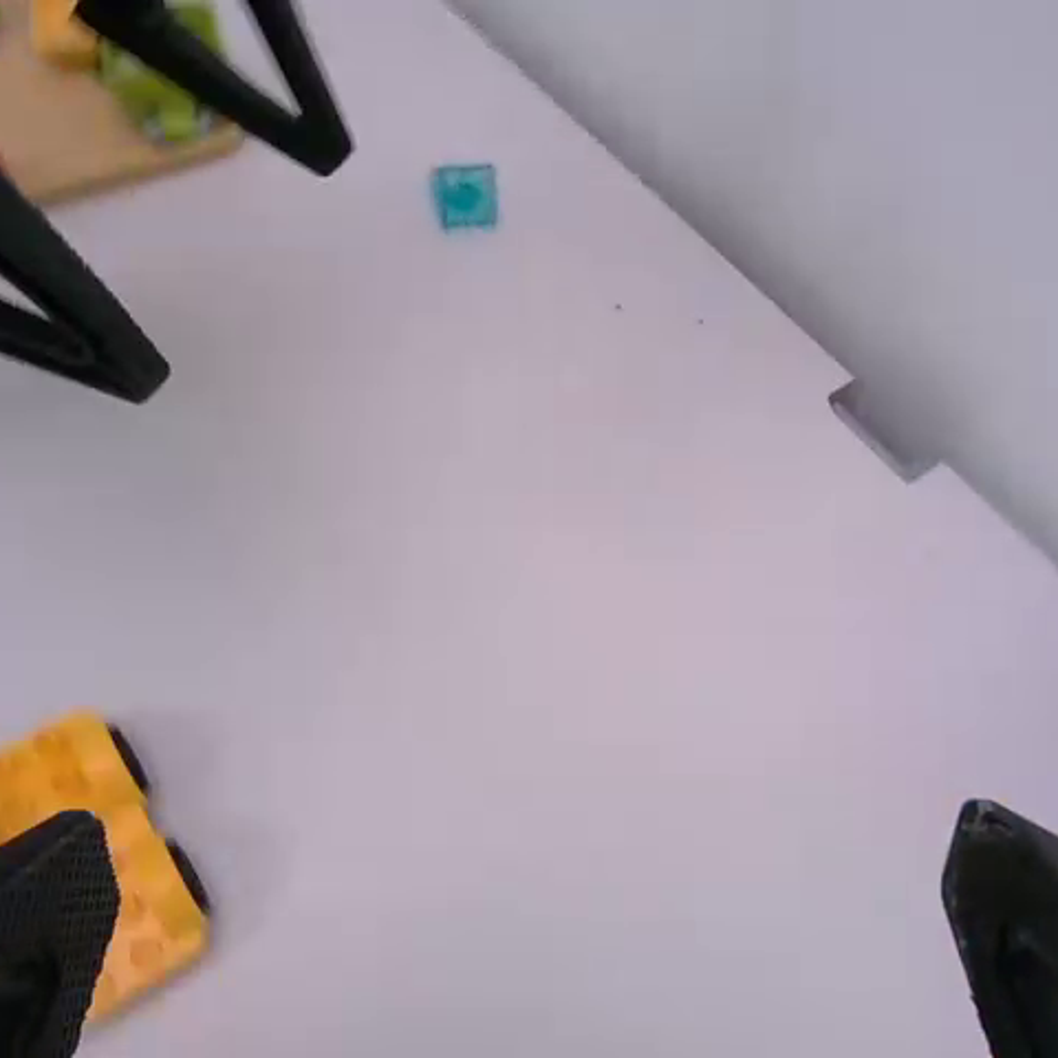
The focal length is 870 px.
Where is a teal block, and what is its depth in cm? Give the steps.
Pixel: (466, 199)
Edges: (463, 163), (467, 229)
Apparent size = √((467 - 463)² + (229 - 163)²) = 66 px
Real size ≈ 3.6 cm
Depth = focal length · real size / apparent size = 870 · 3.6 / 66 = 47.5 cm
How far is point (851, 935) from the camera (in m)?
0.329
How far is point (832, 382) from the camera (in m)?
0.485
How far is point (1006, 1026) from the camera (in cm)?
8.2
